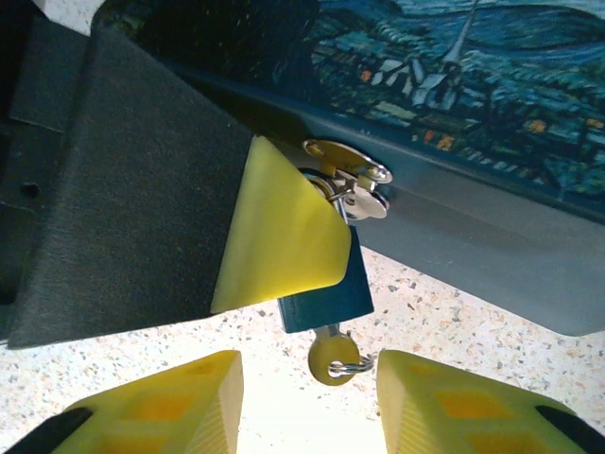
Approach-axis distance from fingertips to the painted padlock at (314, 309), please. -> 0.7 centimeters
